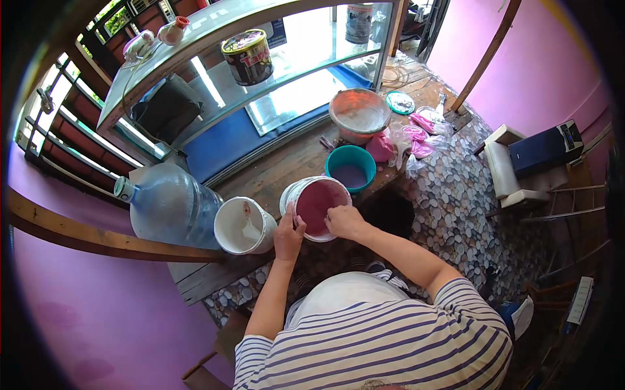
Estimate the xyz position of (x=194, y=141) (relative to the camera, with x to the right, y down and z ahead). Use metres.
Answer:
(-0.577, -0.249, 0.798)

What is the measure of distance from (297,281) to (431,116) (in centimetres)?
134.7

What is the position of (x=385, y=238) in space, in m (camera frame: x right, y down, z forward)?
(0.153, 0.099, 0.422)

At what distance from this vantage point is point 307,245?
1.46m

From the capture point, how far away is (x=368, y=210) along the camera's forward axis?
1300mm

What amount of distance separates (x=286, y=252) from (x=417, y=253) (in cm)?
31.6

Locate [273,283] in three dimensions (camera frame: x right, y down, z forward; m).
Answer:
(-0.108, 0.222, 0.455)

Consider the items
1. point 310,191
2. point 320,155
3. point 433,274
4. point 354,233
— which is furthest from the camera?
point 320,155

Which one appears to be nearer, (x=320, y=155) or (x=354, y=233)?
(x=354, y=233)

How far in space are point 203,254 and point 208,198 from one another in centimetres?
18.9

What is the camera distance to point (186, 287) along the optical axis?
2.269 feet

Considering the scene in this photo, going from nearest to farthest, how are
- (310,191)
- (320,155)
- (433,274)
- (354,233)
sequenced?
(433,274) < (354,233) < (310,191) < (320,155)

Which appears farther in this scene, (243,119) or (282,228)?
(243,119)

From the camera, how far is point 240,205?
0.75 m

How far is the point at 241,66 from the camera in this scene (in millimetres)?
501

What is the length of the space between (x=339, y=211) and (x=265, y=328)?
1.131ft

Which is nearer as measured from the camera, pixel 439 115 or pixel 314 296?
pixel 314 296

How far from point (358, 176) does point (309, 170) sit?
0.684ft

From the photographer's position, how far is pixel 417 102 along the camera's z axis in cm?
92.6

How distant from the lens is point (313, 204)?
2.447ft

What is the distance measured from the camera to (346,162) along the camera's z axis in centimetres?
71.9

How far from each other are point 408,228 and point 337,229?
2.867 feet

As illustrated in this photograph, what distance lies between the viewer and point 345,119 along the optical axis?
2.621ft
